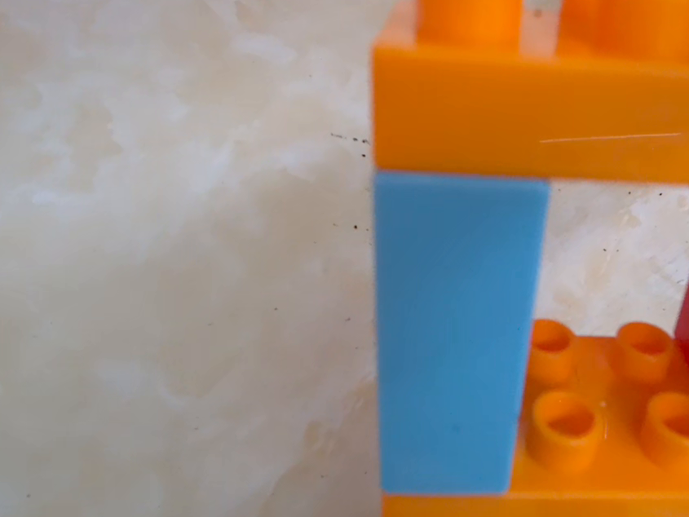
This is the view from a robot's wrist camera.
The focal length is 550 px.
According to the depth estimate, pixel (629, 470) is 6 cm from the camera.
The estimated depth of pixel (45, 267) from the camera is 19 cm.
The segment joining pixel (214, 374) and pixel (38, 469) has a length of 4 cm.
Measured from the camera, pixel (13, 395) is 17 cm away.
